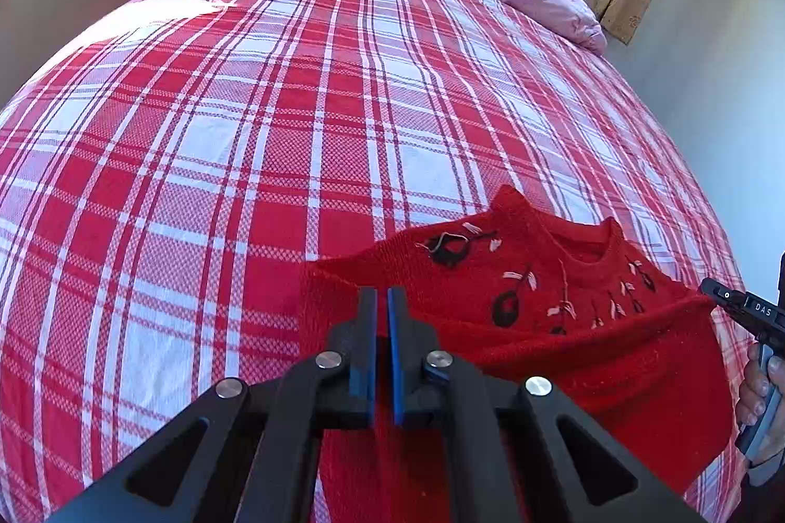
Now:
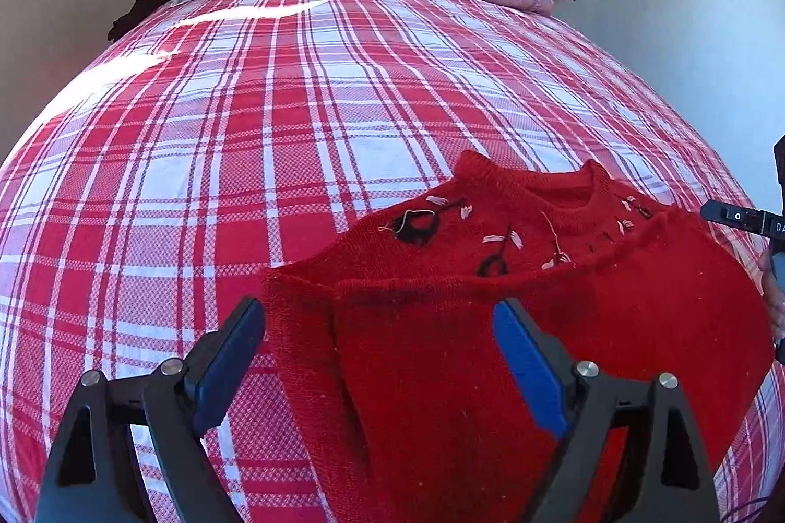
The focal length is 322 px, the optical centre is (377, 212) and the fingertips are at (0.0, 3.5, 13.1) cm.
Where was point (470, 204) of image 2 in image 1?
[500, 238]
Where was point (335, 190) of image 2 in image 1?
[378, 194]
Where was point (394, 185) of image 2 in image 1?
[434, 202]
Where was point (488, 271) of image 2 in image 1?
[503, 304]
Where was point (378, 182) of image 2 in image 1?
[420, 196]
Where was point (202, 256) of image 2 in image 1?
[236, 230]
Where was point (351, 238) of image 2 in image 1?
[388, 248]
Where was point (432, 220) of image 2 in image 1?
[465, 246]
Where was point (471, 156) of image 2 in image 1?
[510, 192]
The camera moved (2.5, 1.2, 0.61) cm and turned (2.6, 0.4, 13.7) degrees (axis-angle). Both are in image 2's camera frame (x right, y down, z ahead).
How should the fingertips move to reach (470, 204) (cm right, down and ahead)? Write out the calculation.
Match in image 1: (500, 238)
Lens distortion: too large to triangulate
Estimated depth: about 20.1 cm
Right of the camera: about 6.0 cm
Down from the camera: about -0.5 cm
Offset = (right, down, depth) - fingertips = (6.0, -0.5, 20.1) - (0.0, 3.5, 13.1) = (6.0, -4.0, 7.0) cm
Between the fingers? no
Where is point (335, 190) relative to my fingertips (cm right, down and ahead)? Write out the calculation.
Match in image 1: (378, 194)
Lens distortion: small
Without the rotation = (378, 194) rotated by (-2.6, -0.4, -13.7) degrees = (373, 209)
Disparity in x = 373 - 335 = 38 px
Pixels from centre = 373 - 377 = -4 px
Depth = (focal length * move right - pixels from centre * move ahead) / disparity = (322 * 2.5 - (-4) * 0.61) / 38 = (805 - (-2.44)) / 38 = 807.44 / 38 = 21.2 cm
Right of the camera = (x - centre x) * depth / focal length = (335 - 377) * 21.2 / 322 = -2.8 cm
Down from the camera = (y - centre y) * depth / focal length = (190 - 212) * 21.2 / 322 = -1.4 cm
Offset = (right, down, depth) - fingertips = (-2.8, -1.4, 21.2) - (0.0, 3.5, 13.1) = (-2.8, -4.9, 8.1) cm
Between the fingers? no
